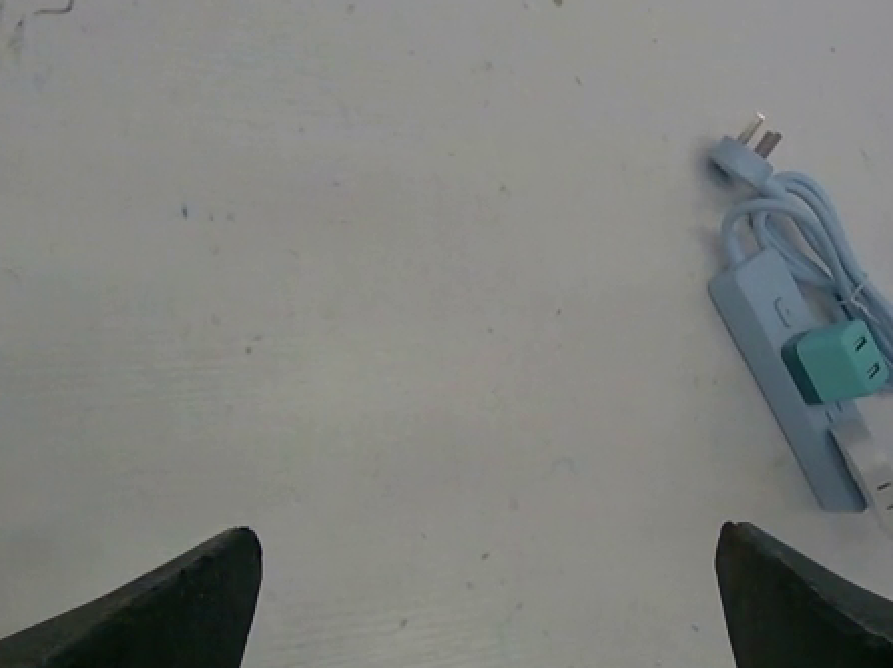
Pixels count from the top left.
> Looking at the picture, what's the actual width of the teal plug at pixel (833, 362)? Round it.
Around 5 cm.
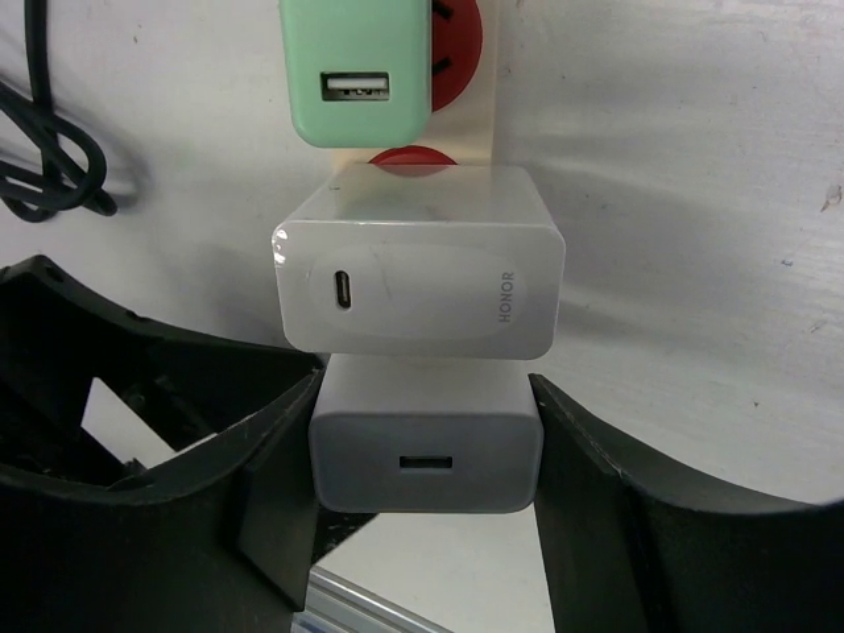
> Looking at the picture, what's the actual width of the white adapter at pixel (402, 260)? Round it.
Around 6 cm.
